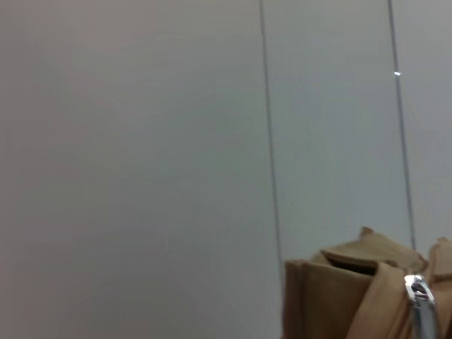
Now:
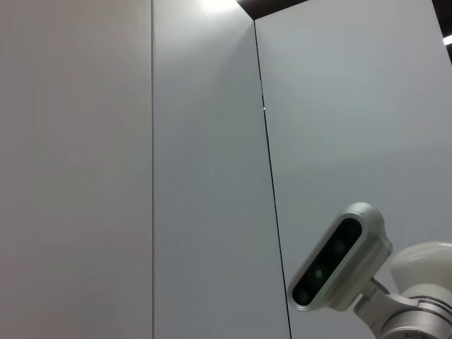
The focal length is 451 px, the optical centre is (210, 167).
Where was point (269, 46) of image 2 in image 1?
out of view
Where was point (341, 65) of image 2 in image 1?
out of view
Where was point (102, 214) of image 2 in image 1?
[214, 26]
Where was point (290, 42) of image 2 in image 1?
out of view
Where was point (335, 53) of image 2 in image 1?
out of view
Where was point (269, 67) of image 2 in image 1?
out of view
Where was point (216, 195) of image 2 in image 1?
[326, 9]
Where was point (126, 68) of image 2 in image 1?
out of view
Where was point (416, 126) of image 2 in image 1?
out of view
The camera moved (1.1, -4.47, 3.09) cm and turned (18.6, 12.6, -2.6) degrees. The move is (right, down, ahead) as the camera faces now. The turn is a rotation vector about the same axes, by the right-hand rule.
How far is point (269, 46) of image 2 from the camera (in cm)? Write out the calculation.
In image 1: out of view, so can't triangulate
Depth by eye ≈ 101.7 cm
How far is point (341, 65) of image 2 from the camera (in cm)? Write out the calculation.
In image 1: out of view, so can't triangulate
Depth by eye ≈ 93.2 cm
